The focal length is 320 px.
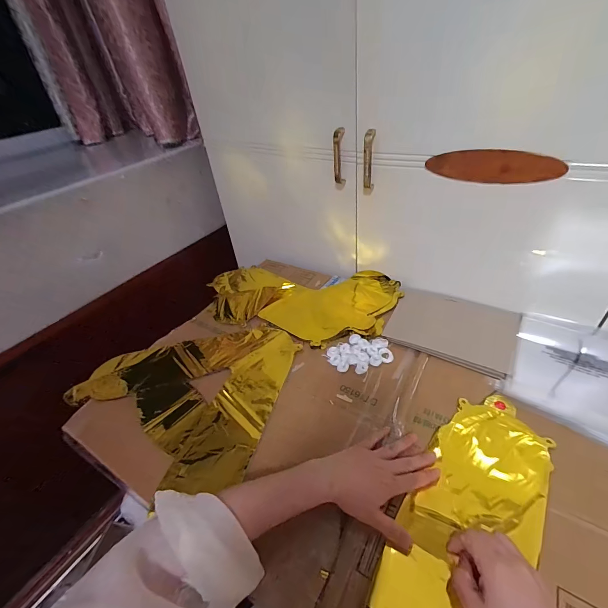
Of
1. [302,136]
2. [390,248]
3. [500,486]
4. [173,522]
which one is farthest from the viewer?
[302,136]

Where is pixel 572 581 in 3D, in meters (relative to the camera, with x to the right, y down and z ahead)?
(0.284, 0.293, 0.336)

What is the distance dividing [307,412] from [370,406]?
0.098 m

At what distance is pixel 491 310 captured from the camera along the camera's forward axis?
0.635 meters

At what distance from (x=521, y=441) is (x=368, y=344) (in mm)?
260

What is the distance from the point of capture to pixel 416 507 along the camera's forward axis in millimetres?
386

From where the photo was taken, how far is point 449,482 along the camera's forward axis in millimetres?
403

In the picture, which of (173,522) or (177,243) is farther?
(177,243)

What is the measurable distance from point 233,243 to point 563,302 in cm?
85.6

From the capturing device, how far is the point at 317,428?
47.7cm

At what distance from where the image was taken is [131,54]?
0.885 meters

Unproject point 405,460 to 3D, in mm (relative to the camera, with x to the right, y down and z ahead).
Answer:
(132, 203, 412)

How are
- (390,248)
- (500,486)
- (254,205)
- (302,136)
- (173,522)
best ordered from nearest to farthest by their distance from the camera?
1. (173,522)
2. (500,486)
3. (390,248)
4. (302,136)
5. (254,205)

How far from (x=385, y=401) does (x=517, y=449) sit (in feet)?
0.586

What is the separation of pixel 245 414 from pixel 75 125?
4.360ft

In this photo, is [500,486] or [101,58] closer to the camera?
[500,486]

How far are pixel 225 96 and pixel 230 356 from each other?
2.208 feet

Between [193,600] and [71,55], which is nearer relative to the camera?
[193,600]

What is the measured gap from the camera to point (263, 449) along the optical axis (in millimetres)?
459

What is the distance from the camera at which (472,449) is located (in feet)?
1.402

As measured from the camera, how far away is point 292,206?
1022mm

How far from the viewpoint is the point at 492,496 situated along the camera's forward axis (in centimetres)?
38.6

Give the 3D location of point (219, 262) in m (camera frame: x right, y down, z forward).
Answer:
(-0.283, -0.138, 1.063)
